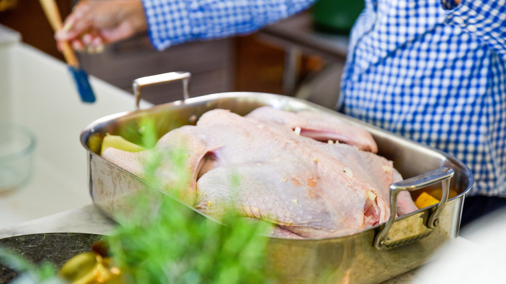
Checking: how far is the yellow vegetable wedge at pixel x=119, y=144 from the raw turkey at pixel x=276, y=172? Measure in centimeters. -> Just about 22.8 centimeters.
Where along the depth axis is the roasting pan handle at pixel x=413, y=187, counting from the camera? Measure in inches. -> 32.4 inches.
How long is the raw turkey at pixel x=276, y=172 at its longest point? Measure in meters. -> Looks like 0.356 meters.
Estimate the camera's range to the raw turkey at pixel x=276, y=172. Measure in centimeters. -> Approximately 90.0 centimeters.
